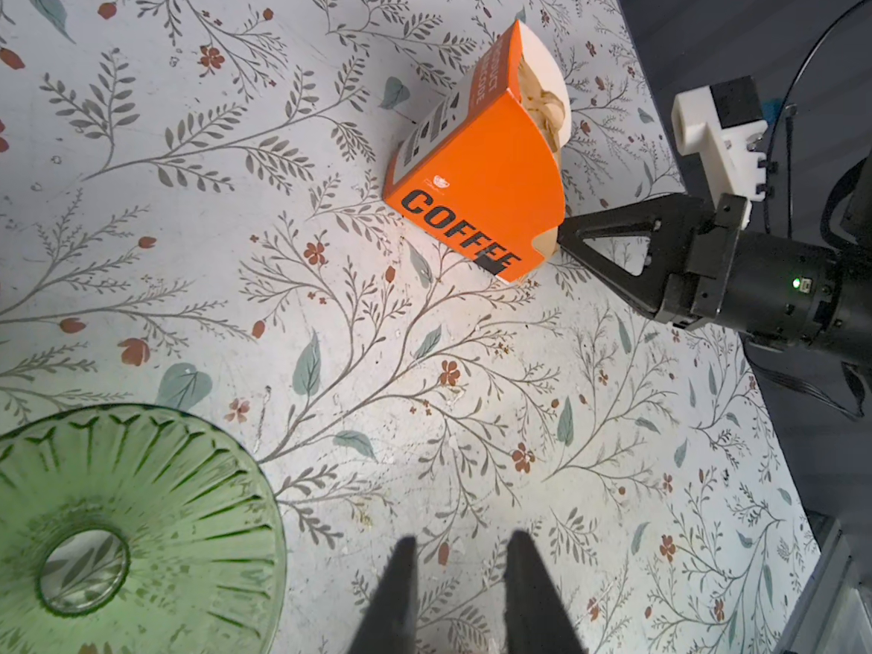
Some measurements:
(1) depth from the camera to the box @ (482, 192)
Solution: 291mm
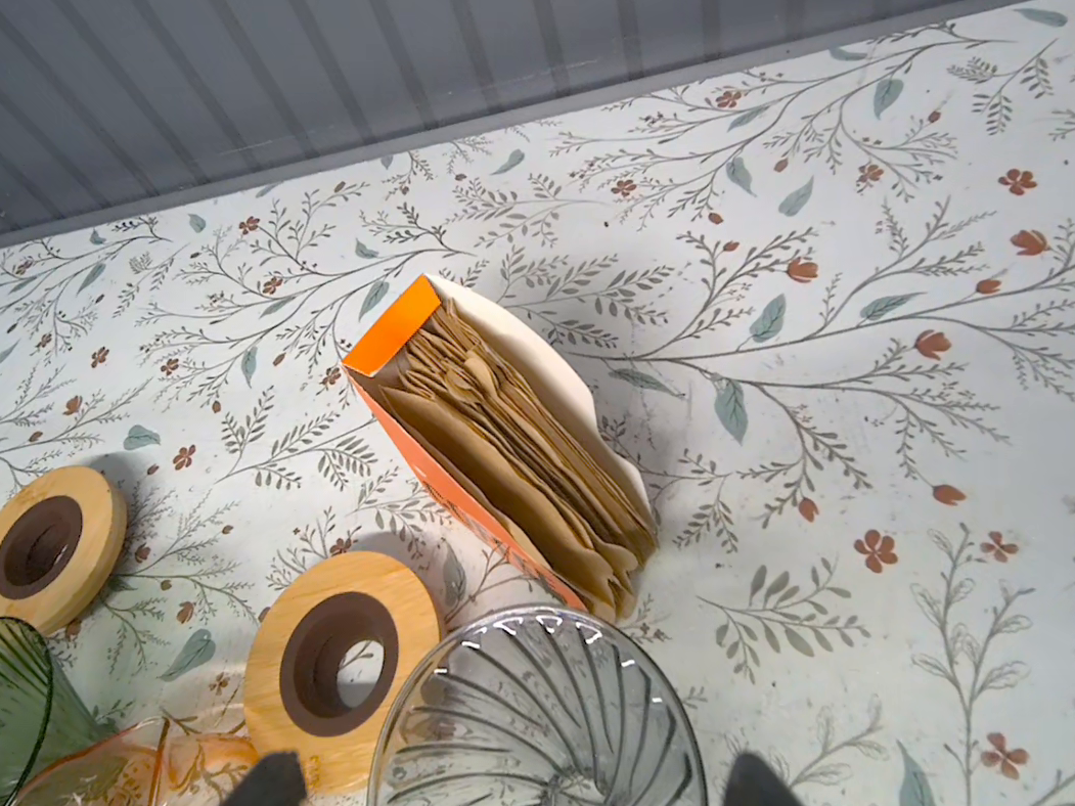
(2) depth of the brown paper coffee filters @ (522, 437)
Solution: 285mm
